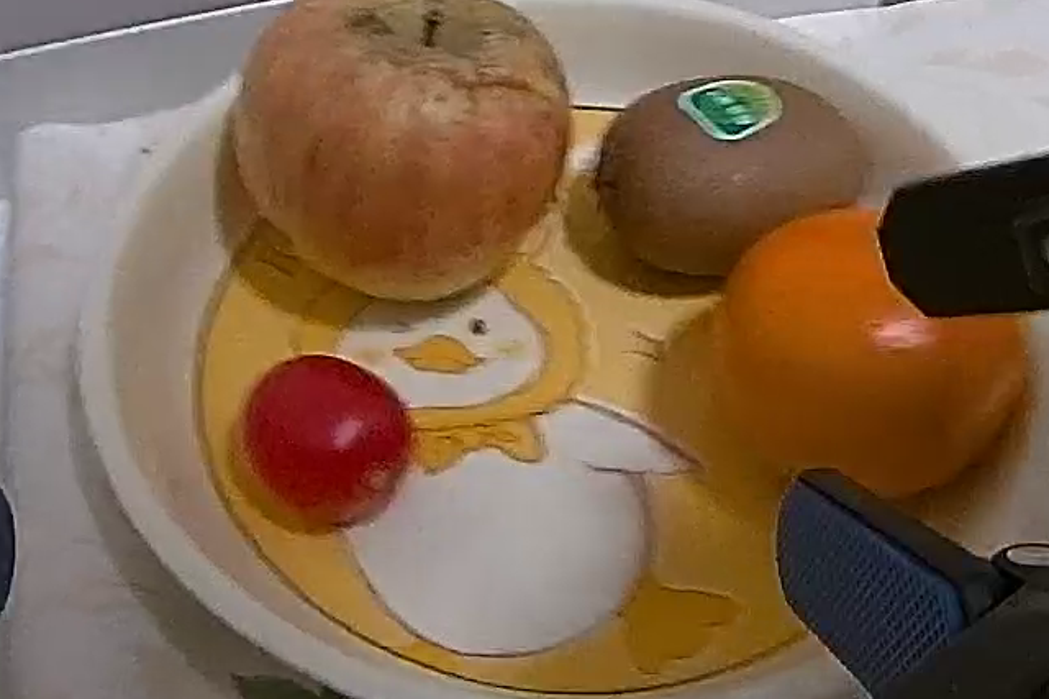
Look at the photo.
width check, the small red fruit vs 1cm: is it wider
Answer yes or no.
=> yes
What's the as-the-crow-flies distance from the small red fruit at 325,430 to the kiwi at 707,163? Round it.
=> The Euclidean distance from the small red fruit at 325,430 to the kiwi at 707,163 measures 10cm.
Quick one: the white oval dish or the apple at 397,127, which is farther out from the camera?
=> Measured from the camera, the farther of the apple at 397,127 and the white oval dish is the white oval dish.
